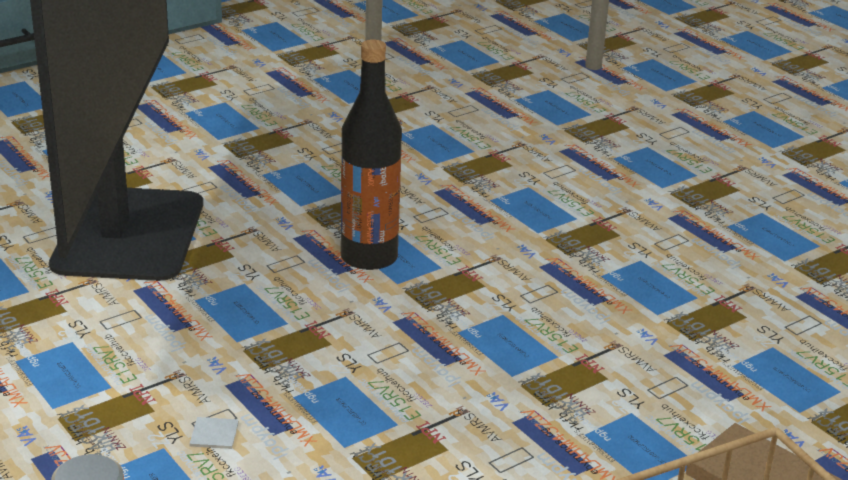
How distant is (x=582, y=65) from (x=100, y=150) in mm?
993

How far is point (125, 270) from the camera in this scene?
1841 mm

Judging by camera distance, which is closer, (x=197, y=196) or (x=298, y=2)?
(x=197, y=196)

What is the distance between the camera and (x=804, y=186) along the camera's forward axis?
2.12 meters

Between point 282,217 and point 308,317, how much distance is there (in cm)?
24.5

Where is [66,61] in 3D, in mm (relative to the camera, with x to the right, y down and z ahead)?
(-386, -193, 1560)

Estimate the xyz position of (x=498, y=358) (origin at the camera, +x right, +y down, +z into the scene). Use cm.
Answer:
(8.9, 14.1, 172.5)

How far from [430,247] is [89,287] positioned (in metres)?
0.45

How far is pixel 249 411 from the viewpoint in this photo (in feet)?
5.32

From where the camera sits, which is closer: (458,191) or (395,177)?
(395,177)

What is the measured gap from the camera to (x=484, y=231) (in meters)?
1.98

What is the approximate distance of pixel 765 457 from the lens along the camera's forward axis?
1.55 meters

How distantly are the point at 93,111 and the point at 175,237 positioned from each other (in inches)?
10.81

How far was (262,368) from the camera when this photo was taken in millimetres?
1691

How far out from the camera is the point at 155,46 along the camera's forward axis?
2.01 meters

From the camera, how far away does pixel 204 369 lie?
168.5 centimetres

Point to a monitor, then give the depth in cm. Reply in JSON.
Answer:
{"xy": [86, 140], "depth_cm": 166.3}

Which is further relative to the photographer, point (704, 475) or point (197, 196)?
point (197, 196)
